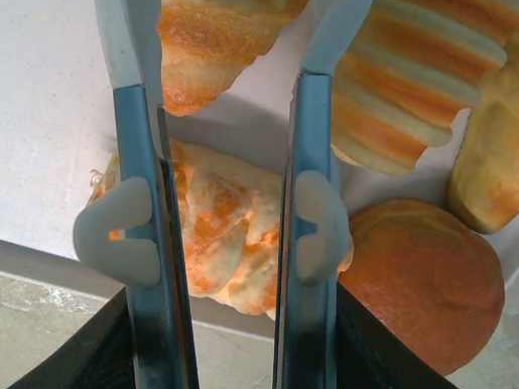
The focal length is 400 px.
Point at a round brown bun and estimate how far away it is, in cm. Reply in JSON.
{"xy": [423, 273], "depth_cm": 16.7}
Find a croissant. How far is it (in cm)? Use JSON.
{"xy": [500, 172], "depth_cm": 16.7}
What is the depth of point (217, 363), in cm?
23.8
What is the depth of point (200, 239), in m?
0.145
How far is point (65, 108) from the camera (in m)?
0.168
